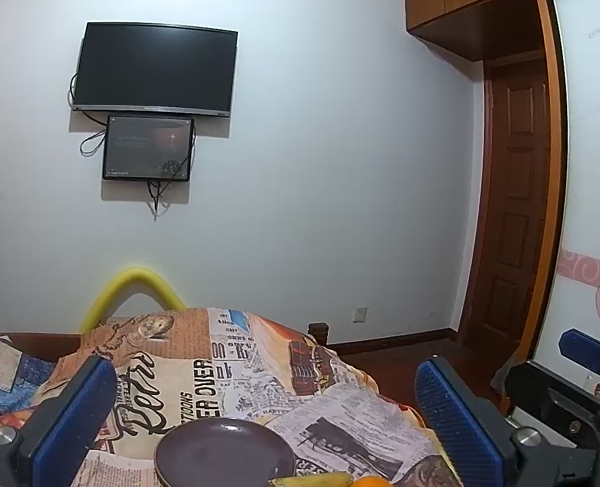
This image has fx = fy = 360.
For the surface at x=369, y=31 versus the surface at x=426, y=228, the deeper object is the surface at x=426, y=228.
The nearer to the camera, of the surface at x=367, y=270 and the surface at x=151, y=150, is the surface at x=151, y=150.
When the surface at x=244, y=146 and the surface at x=370, y=350 are compared by distance to the camera, the closer is the surface at x=244, y=146.
From the lens, the surface at x=183, y=207 is about 162 cm away.
